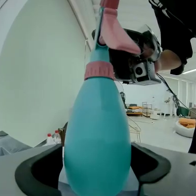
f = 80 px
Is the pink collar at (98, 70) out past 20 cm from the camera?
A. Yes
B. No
B
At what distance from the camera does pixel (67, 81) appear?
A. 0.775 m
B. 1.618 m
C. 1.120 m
C
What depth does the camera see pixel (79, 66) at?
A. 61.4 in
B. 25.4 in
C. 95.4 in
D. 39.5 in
A
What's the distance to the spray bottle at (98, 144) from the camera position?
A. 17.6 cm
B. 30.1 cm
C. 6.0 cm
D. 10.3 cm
C
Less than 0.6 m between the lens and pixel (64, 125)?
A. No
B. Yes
A
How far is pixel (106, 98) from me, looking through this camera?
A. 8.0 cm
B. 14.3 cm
A
